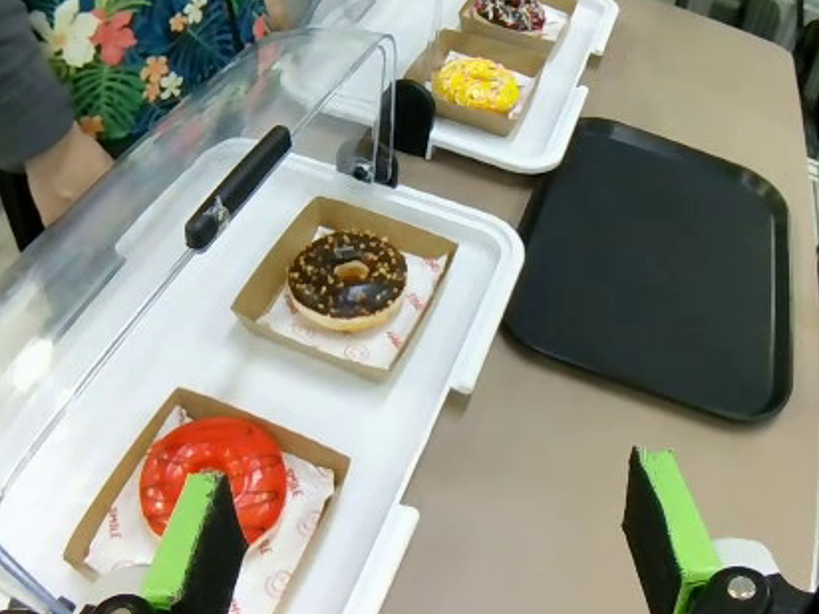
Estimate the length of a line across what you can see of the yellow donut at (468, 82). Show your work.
Real size ≈ 8.9 cm
Opposite edges: (436, 76), (519, 90)
Size in the image = √((519 - 436)² + (90 - 76)²) = 84 px
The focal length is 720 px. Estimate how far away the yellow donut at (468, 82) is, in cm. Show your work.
Distance = focal length × real size / size in the image = 720 × 8.9 / 84 = 76.3 cm
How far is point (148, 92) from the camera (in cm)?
66.4
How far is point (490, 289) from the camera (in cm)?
57.1
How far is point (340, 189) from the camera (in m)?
0.638
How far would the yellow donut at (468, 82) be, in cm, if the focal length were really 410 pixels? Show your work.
Distance = focal length × real size / size in the image = 410 × 8.9 / 84 = 43.4 cm
